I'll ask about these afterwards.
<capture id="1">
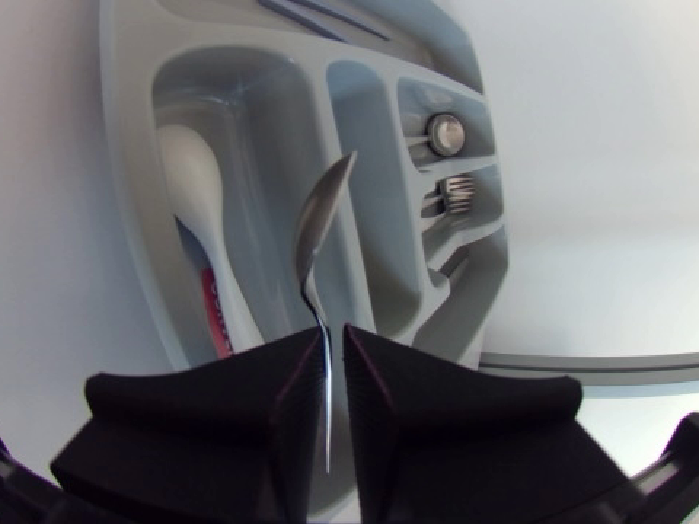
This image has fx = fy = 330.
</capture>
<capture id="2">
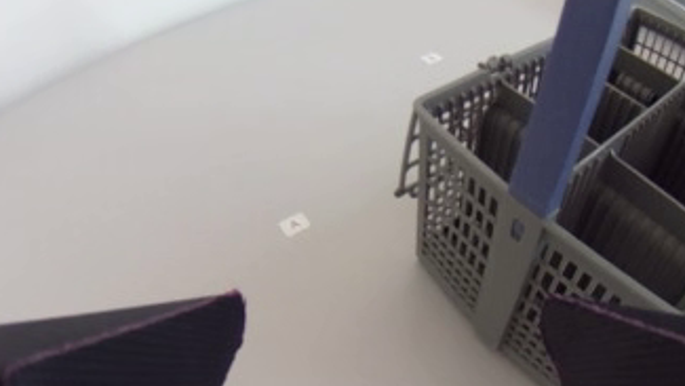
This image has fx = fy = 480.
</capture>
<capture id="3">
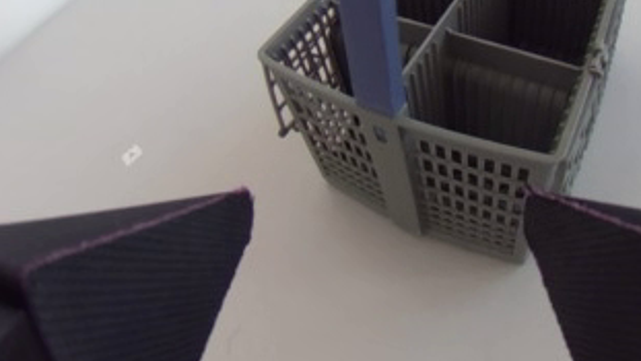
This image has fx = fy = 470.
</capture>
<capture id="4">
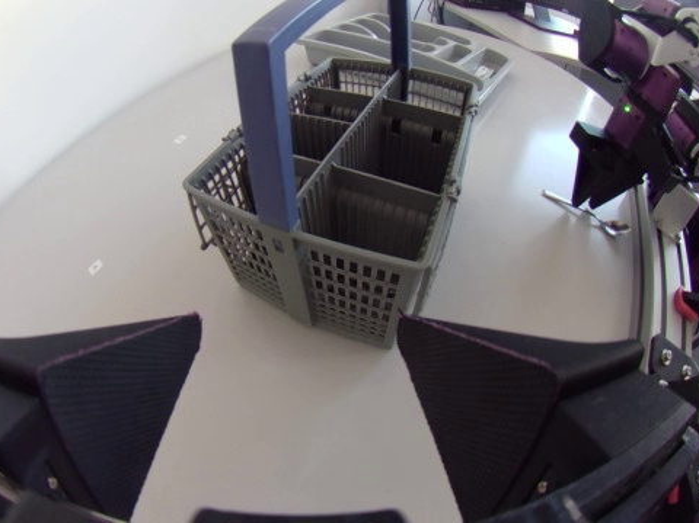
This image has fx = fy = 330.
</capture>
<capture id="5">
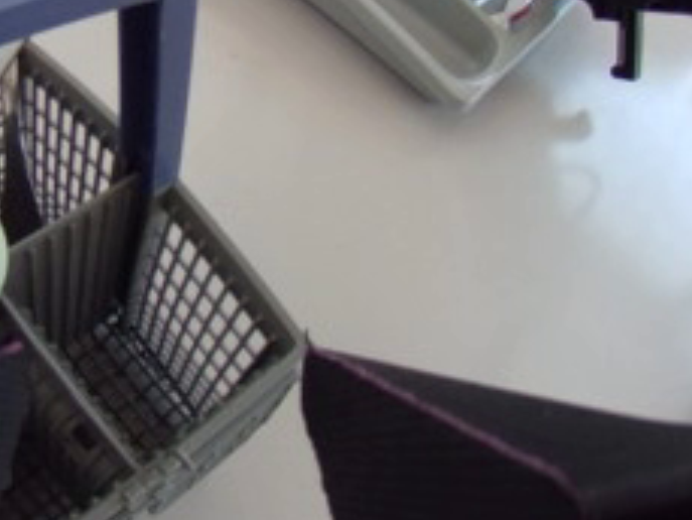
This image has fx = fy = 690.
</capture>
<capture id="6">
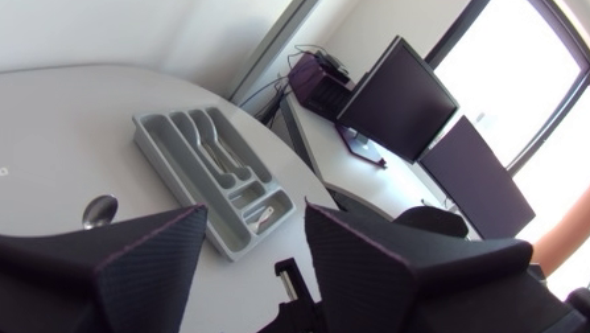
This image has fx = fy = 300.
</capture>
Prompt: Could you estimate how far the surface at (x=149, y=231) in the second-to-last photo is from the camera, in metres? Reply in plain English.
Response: Somewhere near 0.217 m.

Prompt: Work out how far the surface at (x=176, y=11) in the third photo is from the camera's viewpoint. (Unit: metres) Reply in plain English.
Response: Approximately 0.487 m.

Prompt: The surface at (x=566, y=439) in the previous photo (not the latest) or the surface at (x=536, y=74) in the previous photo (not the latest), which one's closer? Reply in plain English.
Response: The surface at (x=566, y=439) in the previous photo (not the latest) is nearer.

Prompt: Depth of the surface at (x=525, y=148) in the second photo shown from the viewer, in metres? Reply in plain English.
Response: It's roughly 0.156 m from the lens.

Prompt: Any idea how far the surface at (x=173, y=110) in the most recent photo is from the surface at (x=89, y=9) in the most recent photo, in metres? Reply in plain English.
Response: I'd say 0.329 m.

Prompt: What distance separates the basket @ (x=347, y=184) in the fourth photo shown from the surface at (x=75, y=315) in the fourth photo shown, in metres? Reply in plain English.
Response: My estimate is 0.296 m.

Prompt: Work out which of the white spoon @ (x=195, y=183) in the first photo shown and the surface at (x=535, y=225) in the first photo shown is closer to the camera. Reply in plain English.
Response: That's the white spoon @ (x=195, y=183) in the first photo shown.

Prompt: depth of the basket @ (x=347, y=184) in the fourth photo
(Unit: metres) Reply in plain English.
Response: Roughly 0.214 m from the viewpoint.

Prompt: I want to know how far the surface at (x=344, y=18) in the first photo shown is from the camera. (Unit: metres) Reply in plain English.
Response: Roughly 0.185 m from the viewpoint.

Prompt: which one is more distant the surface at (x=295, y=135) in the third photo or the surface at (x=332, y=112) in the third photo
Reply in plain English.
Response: The surface at (x=295, y=135) in the third photo sits farther back.

